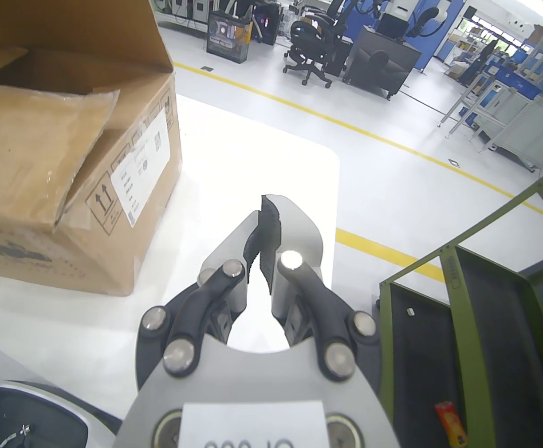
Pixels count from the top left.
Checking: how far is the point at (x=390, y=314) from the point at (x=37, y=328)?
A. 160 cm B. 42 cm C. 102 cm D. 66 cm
C

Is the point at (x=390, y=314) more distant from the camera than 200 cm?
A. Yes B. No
B

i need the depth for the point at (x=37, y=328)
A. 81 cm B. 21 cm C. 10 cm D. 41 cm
B

